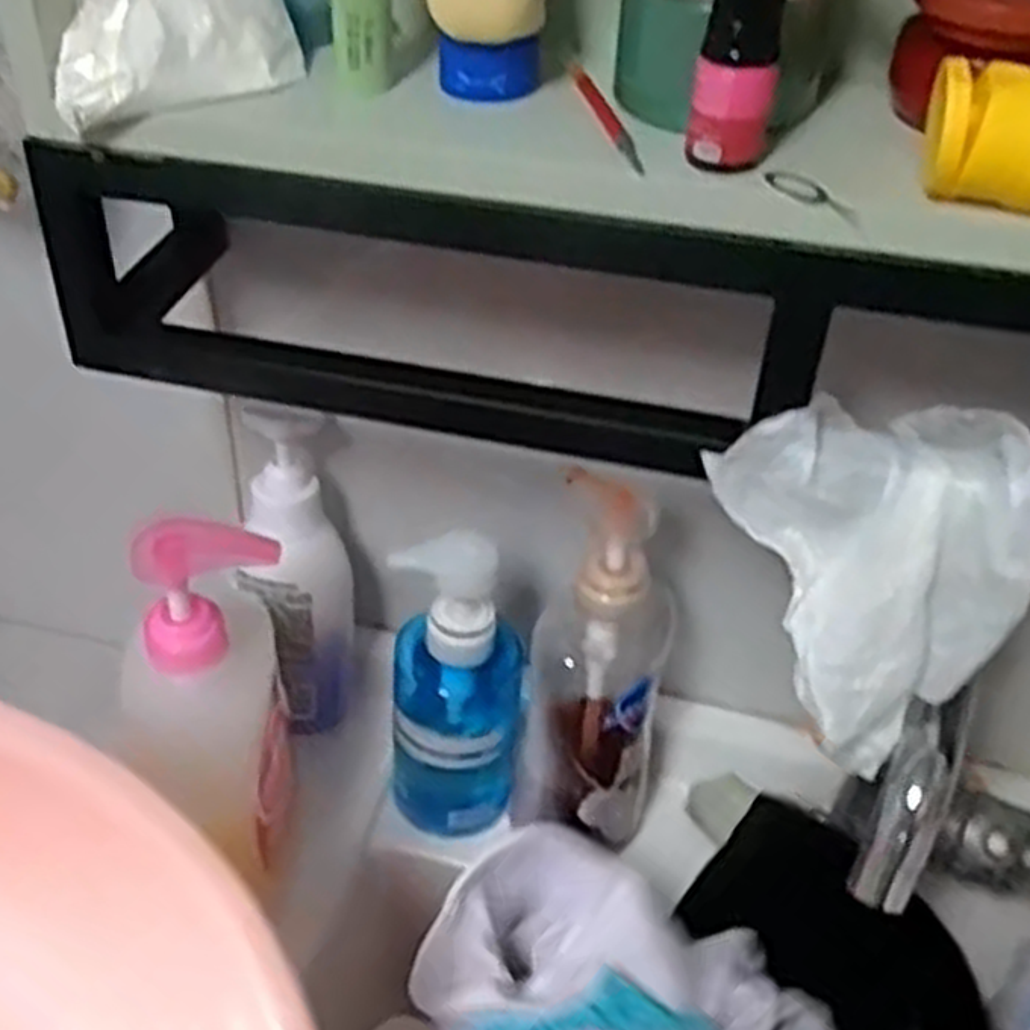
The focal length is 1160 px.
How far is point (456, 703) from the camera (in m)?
0.595
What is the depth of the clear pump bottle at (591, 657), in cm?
58.6
